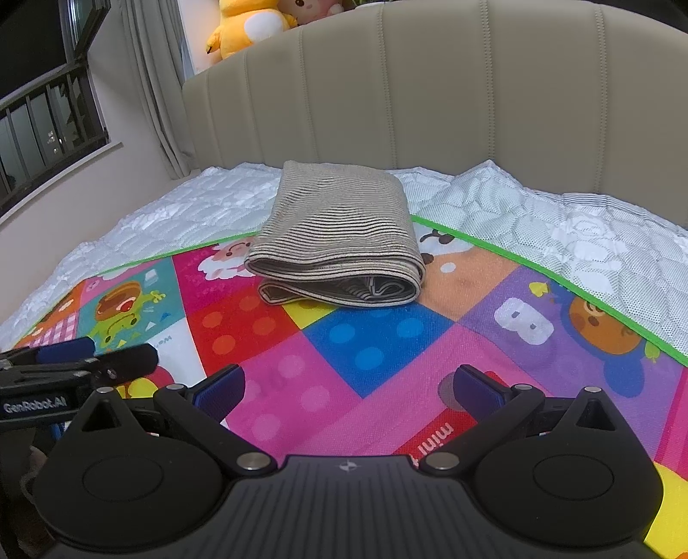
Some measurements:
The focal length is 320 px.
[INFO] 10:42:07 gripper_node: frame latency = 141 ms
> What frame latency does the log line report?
The log line reports a frame latency of 141 ms.
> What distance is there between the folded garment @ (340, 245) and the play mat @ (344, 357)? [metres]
0.102
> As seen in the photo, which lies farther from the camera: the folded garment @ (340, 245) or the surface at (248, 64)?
surface at (248, 64)
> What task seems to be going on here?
A robot seems to be folding or handling a piece of cloth.
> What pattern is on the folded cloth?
Thin dark and light stripes
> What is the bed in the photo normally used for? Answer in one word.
Sleeping
